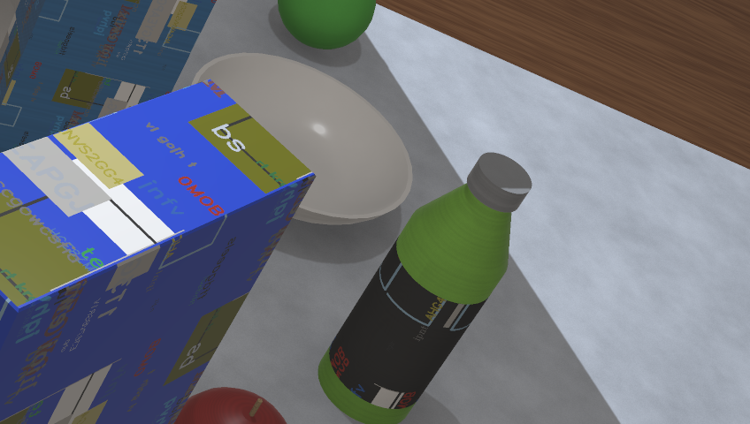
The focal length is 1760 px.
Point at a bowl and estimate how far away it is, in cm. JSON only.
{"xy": [320, 134], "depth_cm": 111.4}
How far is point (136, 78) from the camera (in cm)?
93.6
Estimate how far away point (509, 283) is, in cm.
110.2
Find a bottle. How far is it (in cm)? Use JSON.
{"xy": [424, 295], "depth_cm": 89.1}
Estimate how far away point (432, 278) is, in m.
0.88
